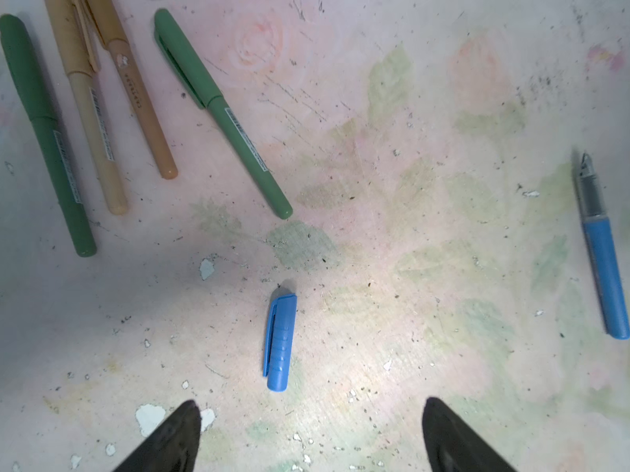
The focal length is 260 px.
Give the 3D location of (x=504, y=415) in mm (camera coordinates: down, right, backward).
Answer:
(120, 136, -183)

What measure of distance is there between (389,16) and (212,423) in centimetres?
28.2

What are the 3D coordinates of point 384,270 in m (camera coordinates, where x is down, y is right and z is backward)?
(0.023, 0.047, -0.182)

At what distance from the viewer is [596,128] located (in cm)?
19.8

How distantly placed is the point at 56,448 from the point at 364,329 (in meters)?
0.217

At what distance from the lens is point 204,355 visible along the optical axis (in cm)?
17.0

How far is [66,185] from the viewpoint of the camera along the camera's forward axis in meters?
0.163

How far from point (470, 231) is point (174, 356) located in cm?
21.7

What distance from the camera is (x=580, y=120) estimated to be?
19.8 centimetres

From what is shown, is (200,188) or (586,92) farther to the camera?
(586,92)

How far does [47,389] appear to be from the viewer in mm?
162

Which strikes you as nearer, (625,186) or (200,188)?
(200,188)

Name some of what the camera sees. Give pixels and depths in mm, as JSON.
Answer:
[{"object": "dark green pen", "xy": [47, 135], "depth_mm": 163}, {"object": "orange-brown pen", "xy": [138, 94], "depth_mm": 168}, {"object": "tan pen", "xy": [92, 106], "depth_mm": 167}, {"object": "lighter green pen", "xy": [223, 112], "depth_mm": 171}, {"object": "blue cap", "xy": [280, 341], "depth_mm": 164}]

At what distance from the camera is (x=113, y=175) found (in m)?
0.167

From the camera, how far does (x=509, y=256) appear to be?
0.189 meters

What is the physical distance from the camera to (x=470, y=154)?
190 millimetres

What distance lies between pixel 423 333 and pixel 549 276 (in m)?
0.099
